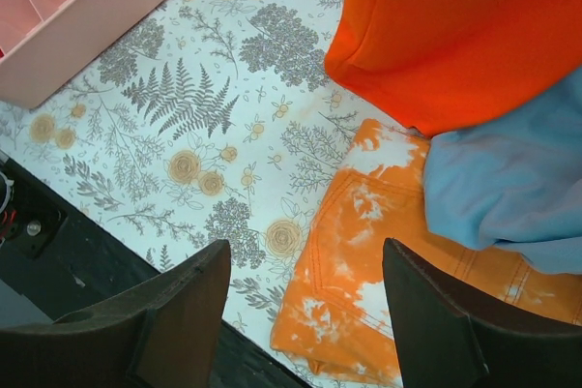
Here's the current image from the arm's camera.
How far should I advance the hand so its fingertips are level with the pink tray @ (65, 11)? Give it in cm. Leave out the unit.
33.8
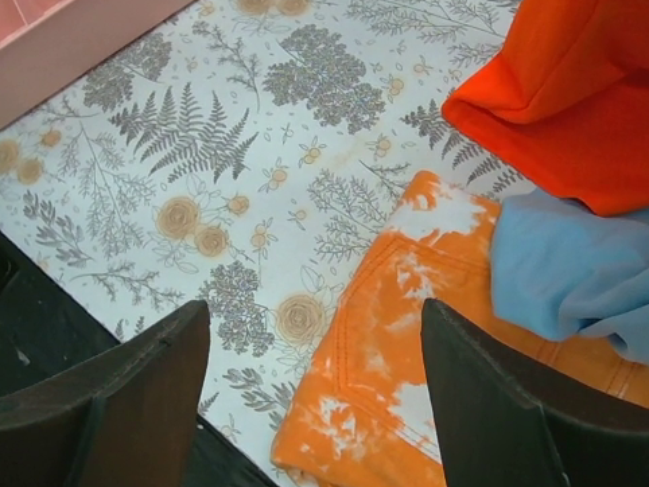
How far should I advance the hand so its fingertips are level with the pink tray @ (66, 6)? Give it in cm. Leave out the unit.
37.5
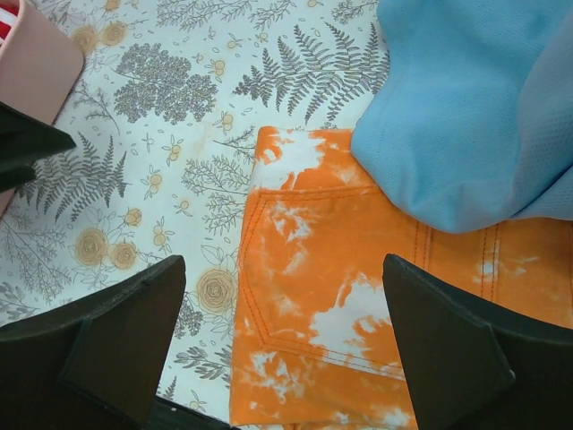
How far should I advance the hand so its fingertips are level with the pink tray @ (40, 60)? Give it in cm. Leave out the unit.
26.4
